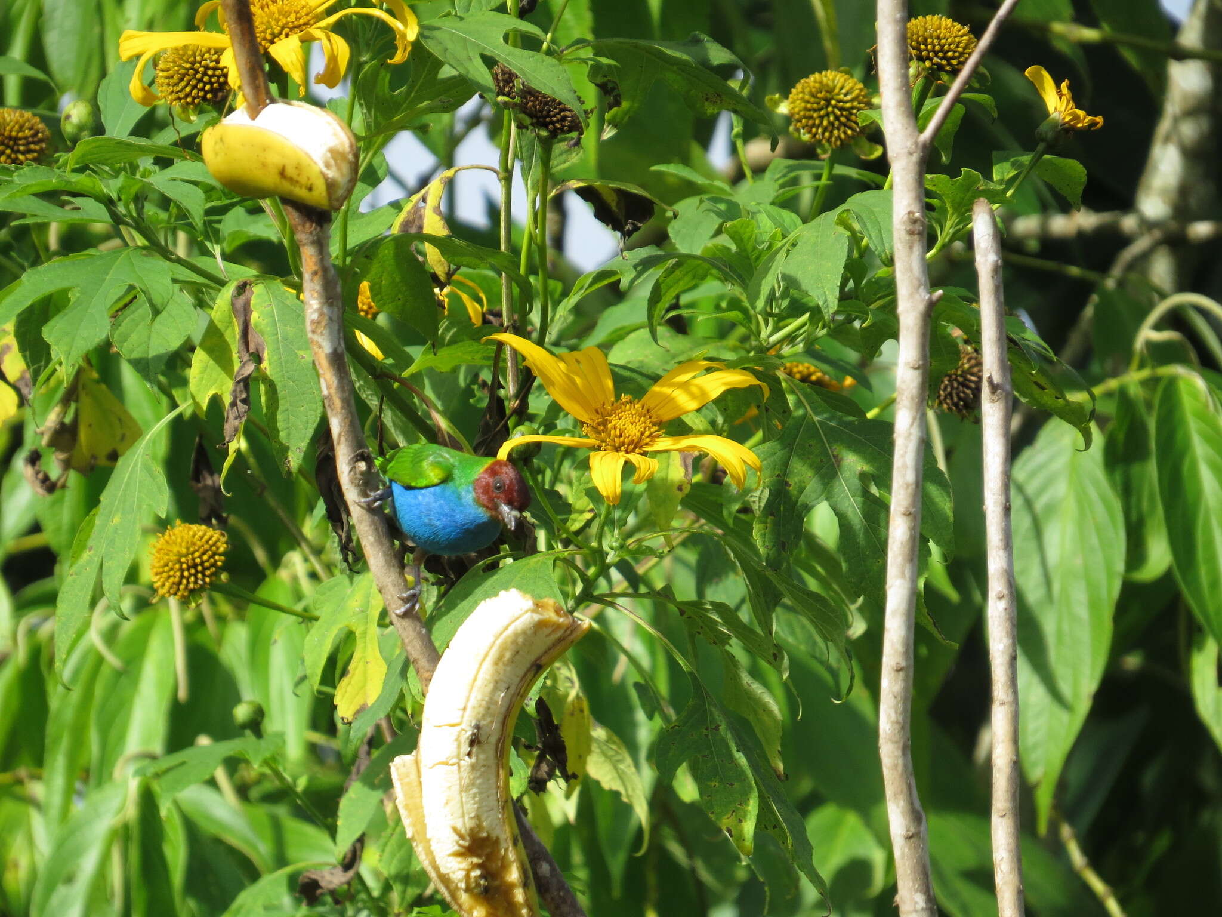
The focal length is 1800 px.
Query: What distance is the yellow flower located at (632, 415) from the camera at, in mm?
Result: Close to 700 mm.
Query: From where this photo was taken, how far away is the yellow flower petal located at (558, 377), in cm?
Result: The yellow flower petal located at (558, 377) sits about 69.3 cm away.
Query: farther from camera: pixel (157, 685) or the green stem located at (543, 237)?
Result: That would be pixel (157, 685).
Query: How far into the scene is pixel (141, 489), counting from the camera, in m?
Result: The depth is 0.725 m.
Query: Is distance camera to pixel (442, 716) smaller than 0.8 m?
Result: Yes
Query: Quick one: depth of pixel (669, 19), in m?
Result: 1.033 m or so.
